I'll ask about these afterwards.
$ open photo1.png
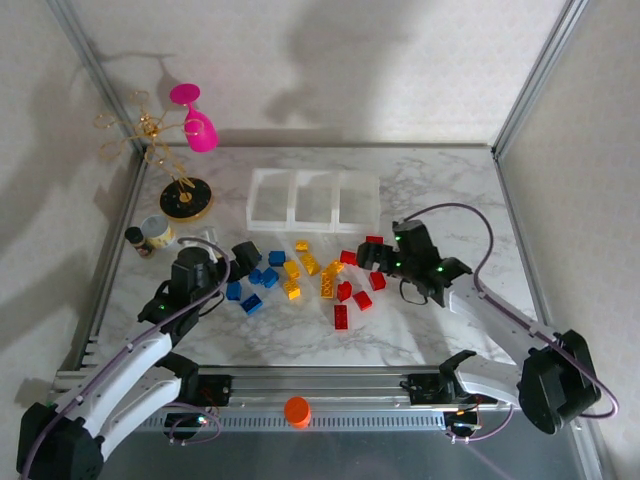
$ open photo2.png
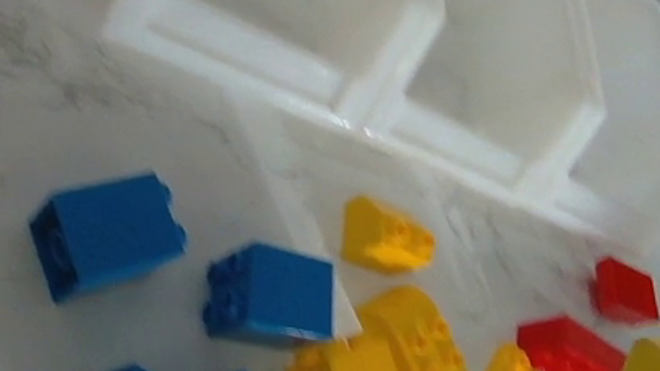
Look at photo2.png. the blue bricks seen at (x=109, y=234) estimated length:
2 in
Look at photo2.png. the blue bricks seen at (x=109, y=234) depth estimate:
8 in
